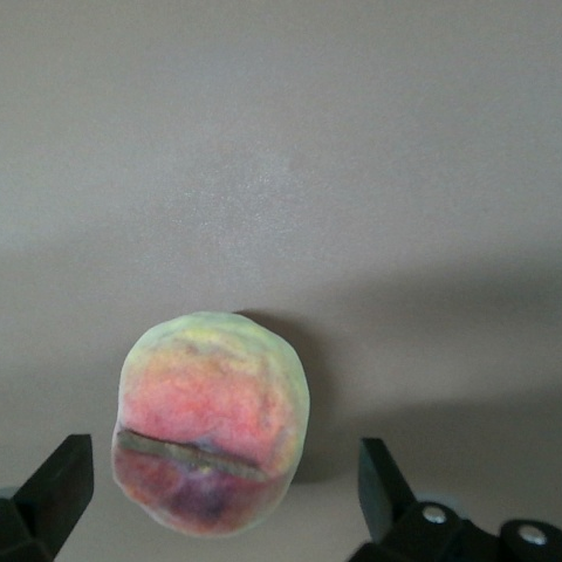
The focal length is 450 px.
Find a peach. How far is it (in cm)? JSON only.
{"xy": [213, 418], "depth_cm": 14.4}
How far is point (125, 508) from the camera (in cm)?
22.7
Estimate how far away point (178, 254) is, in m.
0.211
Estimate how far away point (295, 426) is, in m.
0.152
